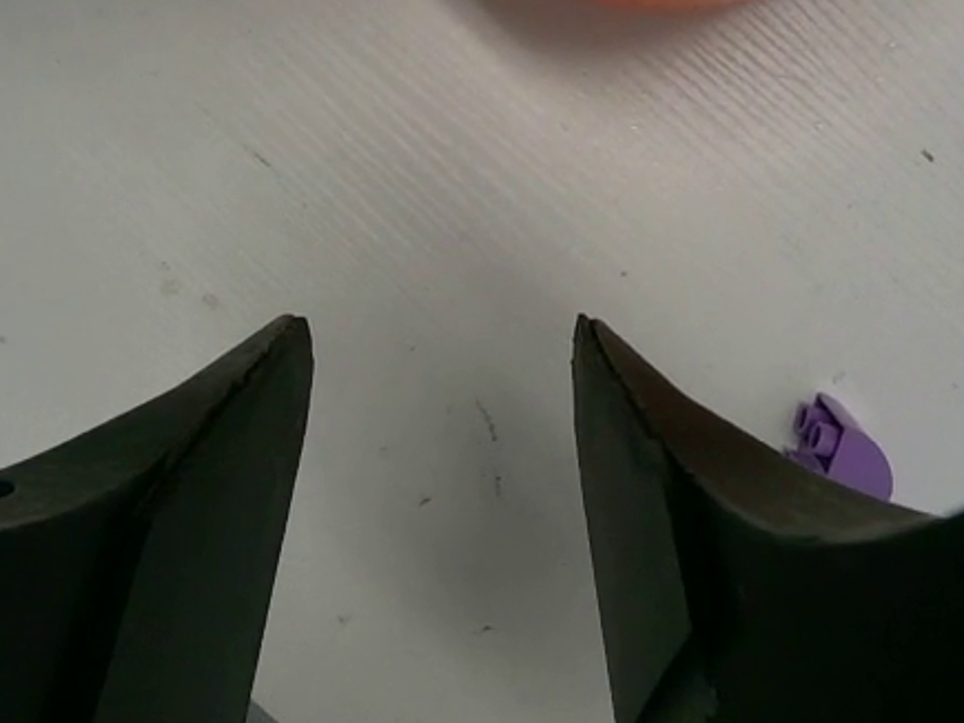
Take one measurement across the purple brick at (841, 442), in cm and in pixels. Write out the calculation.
True span ≈ 3.2 cm
Opposite edges: (794, 421), (889, 464)
Apparent span = √((889 - 794)² + (464 - 421)²) = 104 px
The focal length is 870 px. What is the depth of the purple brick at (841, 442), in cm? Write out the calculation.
Distance from the camera = focal length · true span / apparent span = 870 · 3.2 / 104 = 26.8 cm
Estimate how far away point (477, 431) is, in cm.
29.3
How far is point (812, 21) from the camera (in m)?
0.260
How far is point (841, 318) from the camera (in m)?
0.272
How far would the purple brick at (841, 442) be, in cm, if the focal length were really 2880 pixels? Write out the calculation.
Distance from the camera = focal length · true span / apparent span = 2880 · 3.2 / 104 = 88.6 cm
